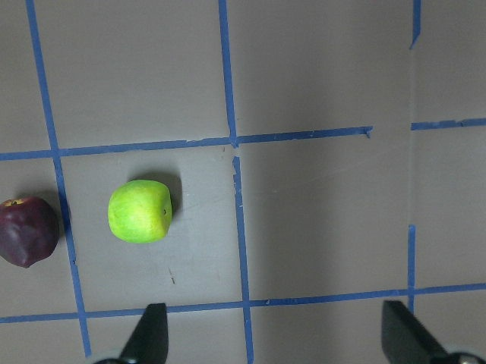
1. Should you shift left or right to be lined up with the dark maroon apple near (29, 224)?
Confirmed: left.
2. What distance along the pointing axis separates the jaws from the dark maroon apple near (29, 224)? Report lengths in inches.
11 inches ahead.
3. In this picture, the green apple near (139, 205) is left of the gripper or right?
Left for the green apple near (139, 205).
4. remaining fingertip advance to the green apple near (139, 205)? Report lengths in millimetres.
Roughly 254 millimetres ahead of the tips.
